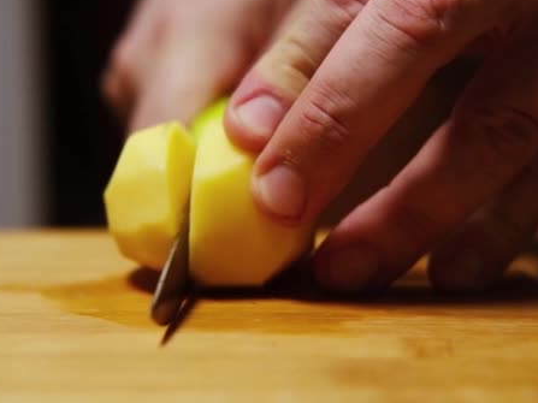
**Question:** The potato at (211, 205) — how wide is it in reality (cm)? Just the number.
**Answer:** 5.6

